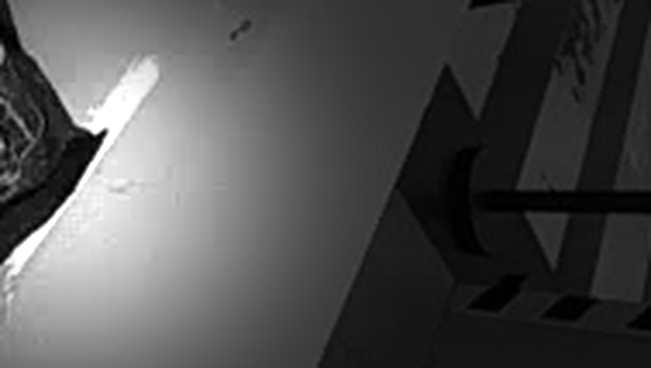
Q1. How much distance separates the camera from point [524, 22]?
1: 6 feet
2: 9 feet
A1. 2

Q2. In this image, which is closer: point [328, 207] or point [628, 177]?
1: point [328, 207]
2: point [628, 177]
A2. 1

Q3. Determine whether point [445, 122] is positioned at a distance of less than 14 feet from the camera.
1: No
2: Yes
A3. 2

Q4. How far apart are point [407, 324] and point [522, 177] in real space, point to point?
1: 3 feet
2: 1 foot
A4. 1

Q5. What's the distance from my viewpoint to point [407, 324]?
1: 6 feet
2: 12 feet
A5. 1

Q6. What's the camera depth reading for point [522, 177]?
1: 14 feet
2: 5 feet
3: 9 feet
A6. 3

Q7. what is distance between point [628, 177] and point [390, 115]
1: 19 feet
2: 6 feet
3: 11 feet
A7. 3

